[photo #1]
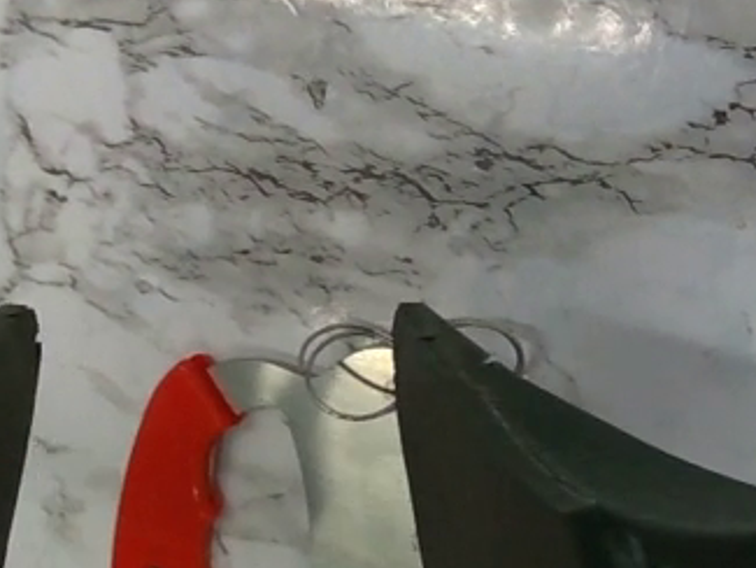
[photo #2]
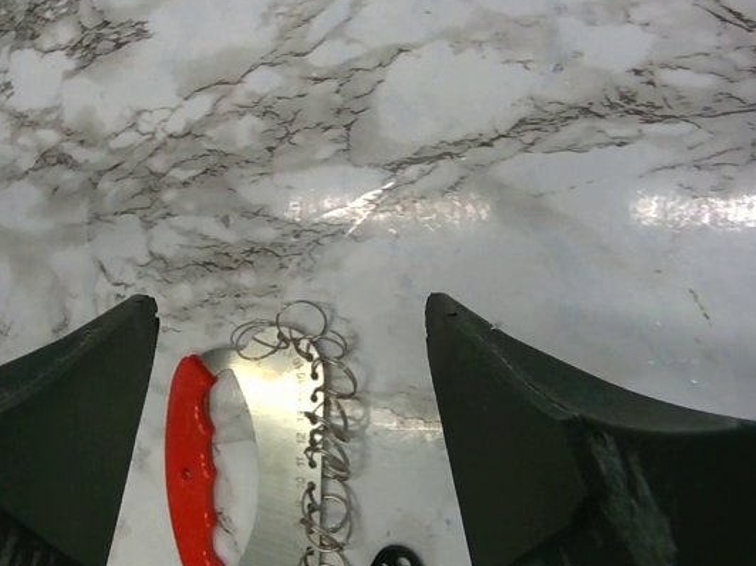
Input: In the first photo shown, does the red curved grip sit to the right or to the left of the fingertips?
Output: Left
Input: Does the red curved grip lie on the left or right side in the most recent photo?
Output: Left
